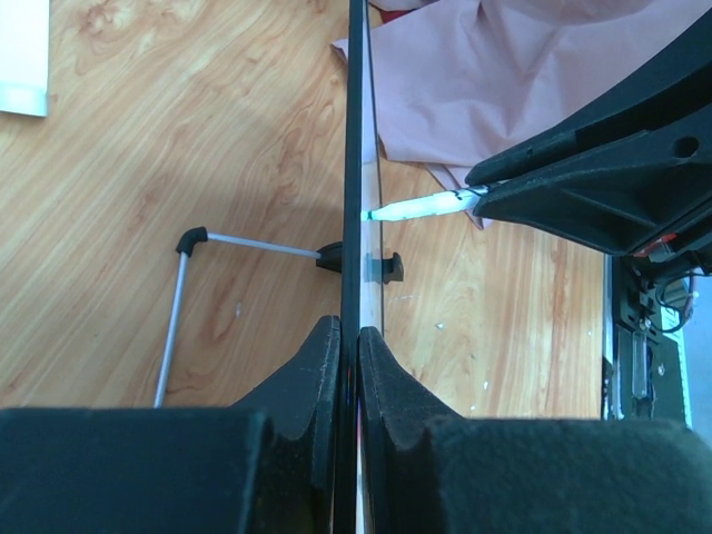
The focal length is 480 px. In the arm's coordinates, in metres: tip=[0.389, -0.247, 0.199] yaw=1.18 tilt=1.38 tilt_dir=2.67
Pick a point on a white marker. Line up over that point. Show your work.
White marker: at (452, 200)
Where the gripper would land: (229, 426)
Error right in the image ≈ 0.054 m
Error up in the image ≈ 0.076 m
Image right, in the arm's axes = (cos(yaw), sin(yaw)) = (cos(1.18), sin(1.18)) = (0.381, 0.925)
Image up, in the arm's axes = (-sin(yaw), cos(yaw)) = (-0.925, 0.381)
Move = error right · image right + error up · image up = 0.054 · (0.381, 0.925) + 0.076 · (-0.925, 0.381) = (-0.050, 0.079) m
Goal = tip + move = (0.389, -0.247) + (-0.050, 0.079) = (0.339, -0.168) m
Length of the move = √((-0.050)² + 0.079²) = 0.093 m
Lined up to begin with (within 0.02 m)? 0.093 ≥ 0.02, so no
